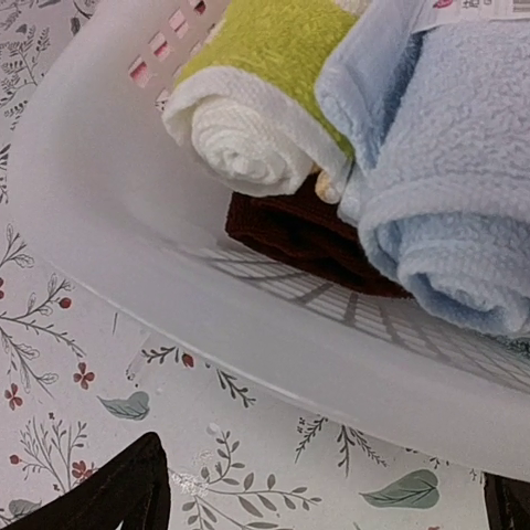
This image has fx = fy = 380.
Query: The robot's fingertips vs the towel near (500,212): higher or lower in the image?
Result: lower
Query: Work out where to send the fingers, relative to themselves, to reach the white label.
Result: 28 millimeters to the right / 111 millimeters up / 41 millimeters forward
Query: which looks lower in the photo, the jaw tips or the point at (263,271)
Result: the jaw tips
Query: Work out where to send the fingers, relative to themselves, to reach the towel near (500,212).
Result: 26 millimeters to the right / 71 millimeters up / 10 millimeters back
